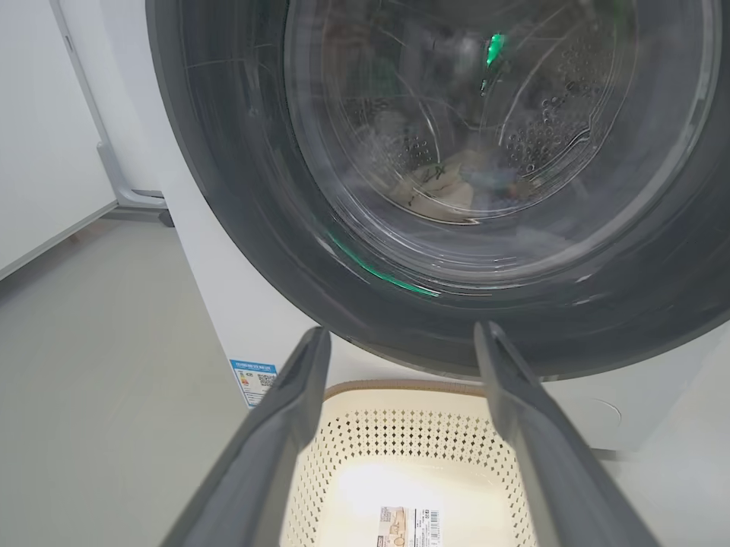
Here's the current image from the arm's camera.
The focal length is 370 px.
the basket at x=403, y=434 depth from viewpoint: 495mm
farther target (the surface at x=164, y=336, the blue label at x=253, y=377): the surface at x=164, y=336
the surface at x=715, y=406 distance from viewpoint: 569mm
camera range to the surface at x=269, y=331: 471mm
